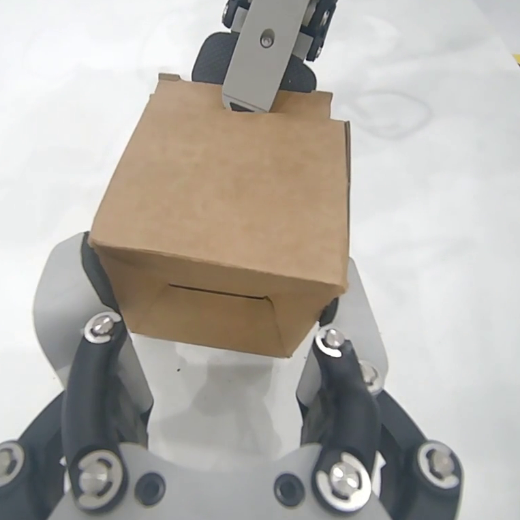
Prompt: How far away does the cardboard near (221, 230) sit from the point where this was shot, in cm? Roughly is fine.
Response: 9 cm.

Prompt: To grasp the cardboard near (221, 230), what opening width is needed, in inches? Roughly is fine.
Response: 3 in.

